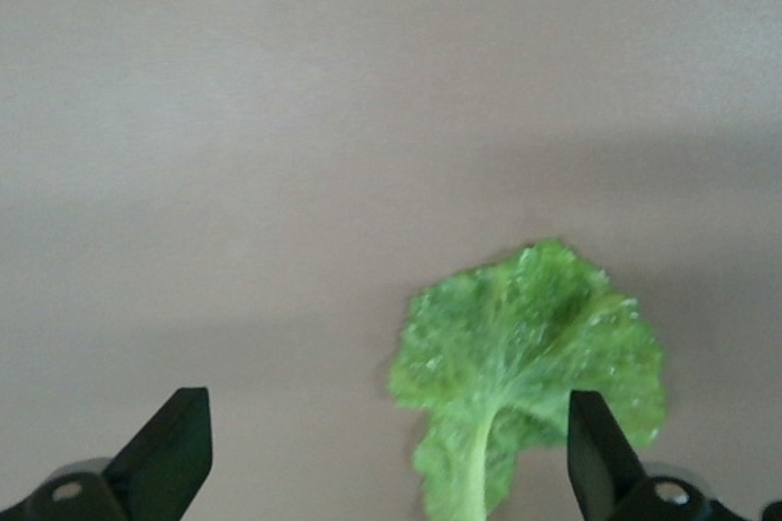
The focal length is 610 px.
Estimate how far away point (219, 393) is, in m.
0.324
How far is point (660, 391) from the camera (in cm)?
29.4
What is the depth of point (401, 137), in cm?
30.5
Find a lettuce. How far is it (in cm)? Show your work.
Pixel: (507, 336)
Edges: (413, 458), (627, 296)
Size in pixels = √((627 − 413)² + (458 − 296)²) = 268 px
Real size ≈ 14.1 cm
Distance from the camera = focal length × real size ÷ size in pixels = 610 × 14.1 ÷ 268 = 32.1 cm
